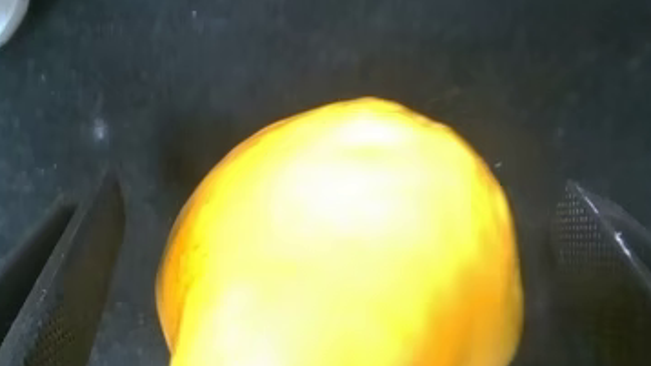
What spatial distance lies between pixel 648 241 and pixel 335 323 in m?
0.06

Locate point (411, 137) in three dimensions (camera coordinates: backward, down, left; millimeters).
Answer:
(-97, -7, -14)

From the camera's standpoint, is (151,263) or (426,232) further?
(151,263)

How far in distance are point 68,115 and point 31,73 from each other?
1.2 cm

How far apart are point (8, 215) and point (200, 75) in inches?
2.26

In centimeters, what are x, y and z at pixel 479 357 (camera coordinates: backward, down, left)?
(-9.2, 2.7, -2.4)

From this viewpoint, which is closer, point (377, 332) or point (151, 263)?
point (377, 332)

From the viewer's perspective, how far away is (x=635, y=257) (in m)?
0.10

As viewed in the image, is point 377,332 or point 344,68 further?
point 344,68

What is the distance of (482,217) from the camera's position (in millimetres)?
94

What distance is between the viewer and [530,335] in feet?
0.48

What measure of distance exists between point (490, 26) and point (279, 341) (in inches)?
3.82

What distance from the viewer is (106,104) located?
0.445 feet

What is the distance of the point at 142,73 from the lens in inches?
5.32

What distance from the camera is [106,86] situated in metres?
0.14

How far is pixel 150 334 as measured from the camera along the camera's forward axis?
0.14 m

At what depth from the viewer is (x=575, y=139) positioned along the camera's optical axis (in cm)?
14.2

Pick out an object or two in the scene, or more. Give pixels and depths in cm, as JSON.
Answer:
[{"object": "yellow pear-shaped fruit", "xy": [342, 323], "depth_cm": 7.2}]
